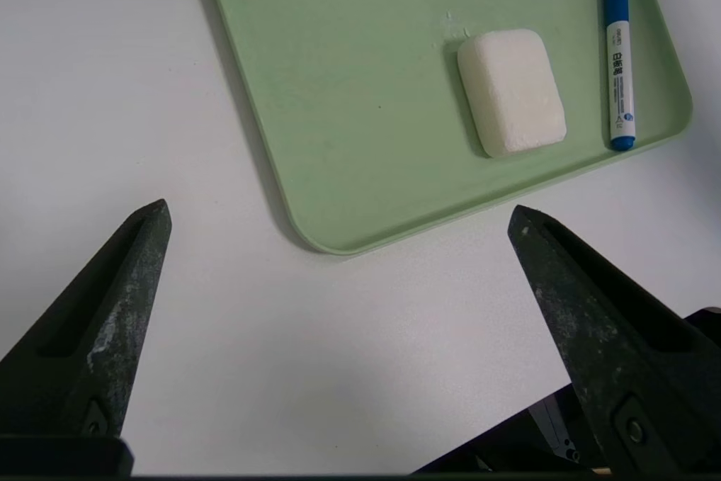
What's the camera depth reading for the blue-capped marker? 14 inches
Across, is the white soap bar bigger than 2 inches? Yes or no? Yes
